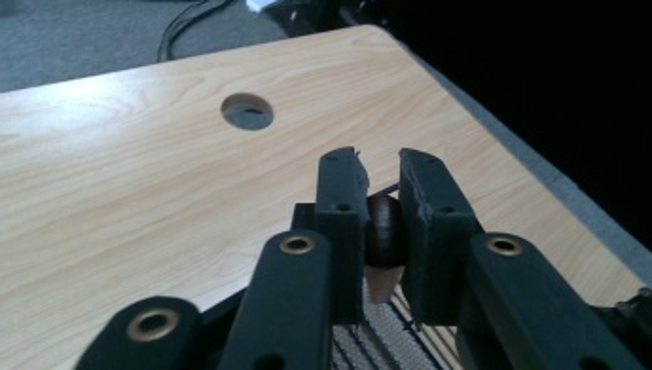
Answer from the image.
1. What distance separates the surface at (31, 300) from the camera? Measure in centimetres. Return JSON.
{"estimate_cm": 25.5}
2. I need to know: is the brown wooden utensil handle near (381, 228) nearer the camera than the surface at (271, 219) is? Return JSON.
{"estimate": true}
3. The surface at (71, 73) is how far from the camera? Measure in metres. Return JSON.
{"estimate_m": 1.192}
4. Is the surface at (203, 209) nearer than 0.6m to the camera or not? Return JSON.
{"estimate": true}
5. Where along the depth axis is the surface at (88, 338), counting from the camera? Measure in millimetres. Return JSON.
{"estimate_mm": 250}
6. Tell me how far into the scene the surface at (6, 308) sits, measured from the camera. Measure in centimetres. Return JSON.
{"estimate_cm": 25.0}
